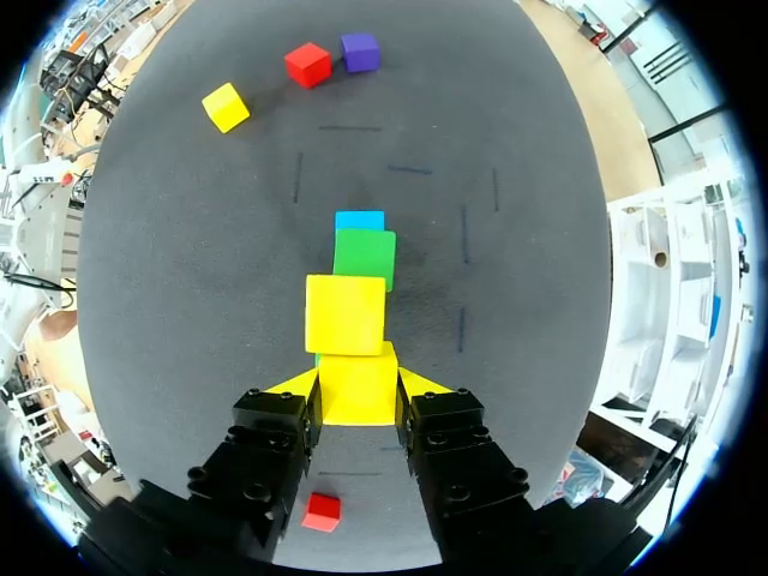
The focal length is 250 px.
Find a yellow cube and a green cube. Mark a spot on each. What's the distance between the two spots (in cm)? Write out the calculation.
Yellow cube: at (225, 107), depth ≈ 14.9 cm
Green cube: at (364, 251), depth ≈ 12.3 cm
Difference in the image plane ≈ 17.4 cm
Depth difference = 14.9 − 12.3 = 2.6 cm
Total distance = √(difference in the image plane² + depth difference²) = √(17.4² + 2.6²) = 17.6 cm
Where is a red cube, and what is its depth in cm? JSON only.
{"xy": [307, 65], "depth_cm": 15.1}
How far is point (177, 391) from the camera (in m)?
0.175
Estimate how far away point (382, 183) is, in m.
0.182
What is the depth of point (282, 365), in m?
0.180
